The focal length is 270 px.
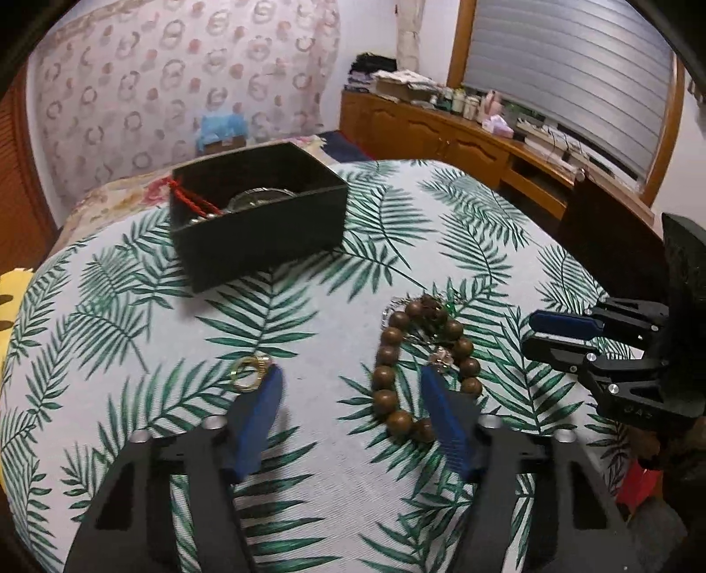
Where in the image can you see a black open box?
[260, 220]

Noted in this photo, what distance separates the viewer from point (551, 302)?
0.213m

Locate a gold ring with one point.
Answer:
(248,374)

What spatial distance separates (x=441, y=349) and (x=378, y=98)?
1947 mm

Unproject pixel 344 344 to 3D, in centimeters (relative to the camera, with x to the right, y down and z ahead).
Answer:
(-0.5, 2.7, 16.3)

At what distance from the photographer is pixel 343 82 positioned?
5.569 feet

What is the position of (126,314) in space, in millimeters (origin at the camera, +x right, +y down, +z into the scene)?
(-173, 10, 154)

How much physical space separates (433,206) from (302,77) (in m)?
2.001

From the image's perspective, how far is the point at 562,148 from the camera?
0.940 meters

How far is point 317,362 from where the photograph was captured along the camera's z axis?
0.154m

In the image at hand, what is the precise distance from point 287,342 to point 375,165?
30.0 centimetres

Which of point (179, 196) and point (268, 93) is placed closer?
point (179, 196)

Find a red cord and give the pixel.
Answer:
(188, 199)

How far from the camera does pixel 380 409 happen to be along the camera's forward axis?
130 mm

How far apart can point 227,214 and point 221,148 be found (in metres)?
1.768

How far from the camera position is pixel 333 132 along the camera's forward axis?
1324 mm

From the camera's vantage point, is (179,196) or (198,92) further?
(198,92)

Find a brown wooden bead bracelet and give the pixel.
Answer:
(389, 375)

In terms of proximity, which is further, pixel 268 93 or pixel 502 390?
pixel 268 93

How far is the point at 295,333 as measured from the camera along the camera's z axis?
0.539ft

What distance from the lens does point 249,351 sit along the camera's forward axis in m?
0.152
